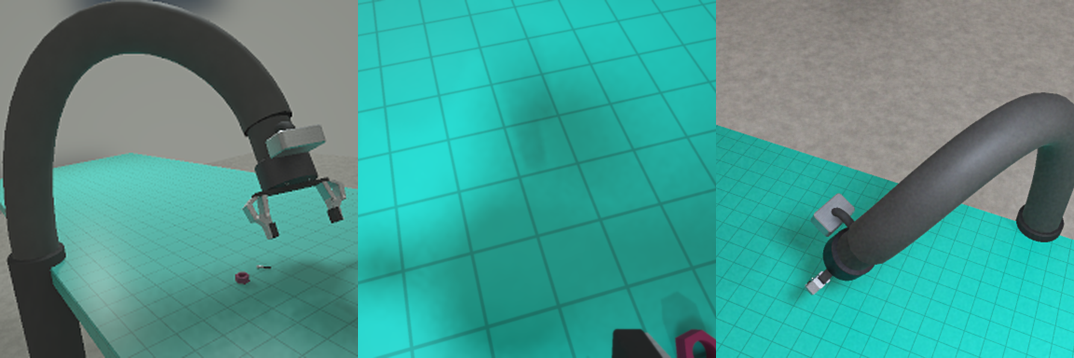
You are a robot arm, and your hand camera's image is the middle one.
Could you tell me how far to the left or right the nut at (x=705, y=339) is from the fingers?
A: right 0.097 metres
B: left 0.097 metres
A: right 0.097 metres

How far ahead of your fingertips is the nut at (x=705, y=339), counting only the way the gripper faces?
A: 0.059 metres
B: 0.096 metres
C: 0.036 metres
C: 0.036 metres

